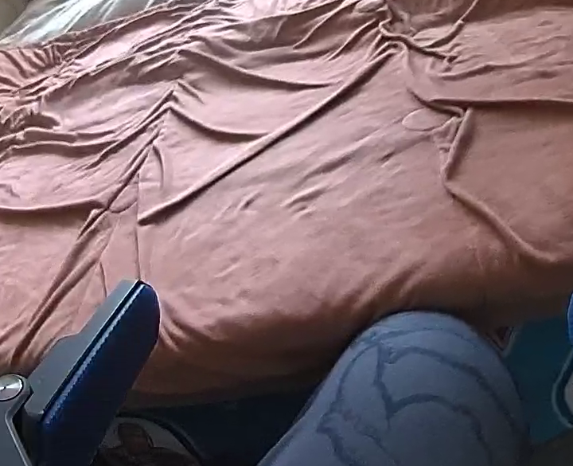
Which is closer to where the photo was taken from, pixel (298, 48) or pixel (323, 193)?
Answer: Pixel (323, 193)
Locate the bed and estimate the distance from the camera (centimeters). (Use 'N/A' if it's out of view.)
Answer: (289, 148), 42.5 centimetres
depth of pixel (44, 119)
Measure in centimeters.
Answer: 62.8 centimetres
